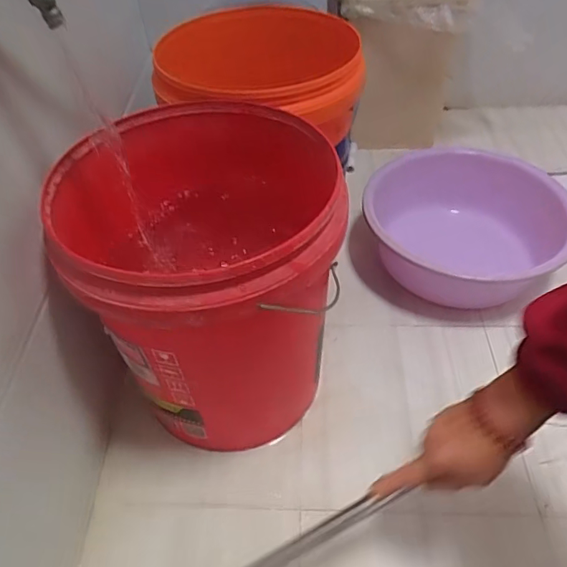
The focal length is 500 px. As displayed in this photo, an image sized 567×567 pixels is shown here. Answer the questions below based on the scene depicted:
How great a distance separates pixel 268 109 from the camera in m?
0.617

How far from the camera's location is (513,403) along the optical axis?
1.398 feet

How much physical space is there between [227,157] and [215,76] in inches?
15.34

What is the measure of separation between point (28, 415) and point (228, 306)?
34.7cm

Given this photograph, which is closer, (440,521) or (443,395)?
(440,521)

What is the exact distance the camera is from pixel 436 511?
635 mm

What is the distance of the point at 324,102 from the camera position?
2.234ft

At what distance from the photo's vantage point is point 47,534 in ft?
2.015

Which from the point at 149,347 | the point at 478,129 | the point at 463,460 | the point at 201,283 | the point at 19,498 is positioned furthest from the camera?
the point at 478,129

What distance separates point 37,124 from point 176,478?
1.534 ft

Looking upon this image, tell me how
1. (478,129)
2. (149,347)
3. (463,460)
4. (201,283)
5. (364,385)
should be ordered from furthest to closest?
(478,129) > (364,385) > (149,347) > (463,460) > (201,283)

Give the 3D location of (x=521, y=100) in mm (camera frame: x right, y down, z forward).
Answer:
(645, -495, 1342)

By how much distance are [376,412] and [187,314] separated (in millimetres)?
431

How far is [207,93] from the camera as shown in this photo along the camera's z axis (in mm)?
651

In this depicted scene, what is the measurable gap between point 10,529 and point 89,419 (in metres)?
0.154

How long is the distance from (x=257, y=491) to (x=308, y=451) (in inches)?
3.57

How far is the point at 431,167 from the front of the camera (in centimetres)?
96.9

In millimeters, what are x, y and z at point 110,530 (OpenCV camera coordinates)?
(-220, 315, 632)

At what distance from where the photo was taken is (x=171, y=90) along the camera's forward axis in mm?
697

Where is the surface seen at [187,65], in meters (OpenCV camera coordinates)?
(-0.183, -0.418, 0.951)

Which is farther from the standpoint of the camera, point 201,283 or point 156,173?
point 156,173

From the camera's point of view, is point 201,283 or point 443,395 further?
point 443,395

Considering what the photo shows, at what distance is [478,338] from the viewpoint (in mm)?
828
